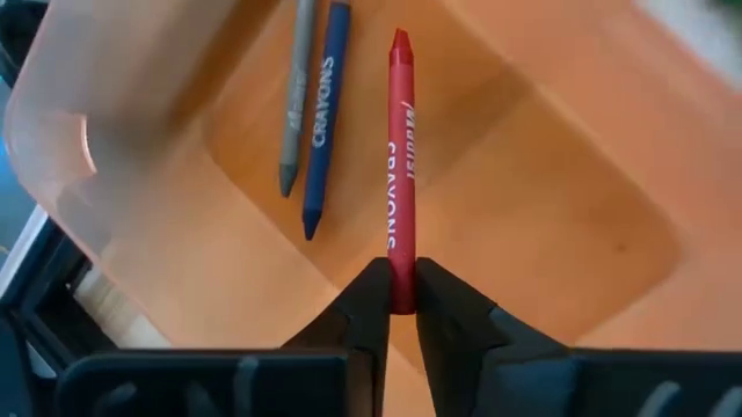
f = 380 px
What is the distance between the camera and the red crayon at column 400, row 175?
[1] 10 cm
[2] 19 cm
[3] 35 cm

1

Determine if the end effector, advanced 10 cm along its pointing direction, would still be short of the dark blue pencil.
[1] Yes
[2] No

2

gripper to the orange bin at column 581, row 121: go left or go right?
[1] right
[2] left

1

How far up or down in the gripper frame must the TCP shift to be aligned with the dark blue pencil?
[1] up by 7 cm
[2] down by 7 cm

1

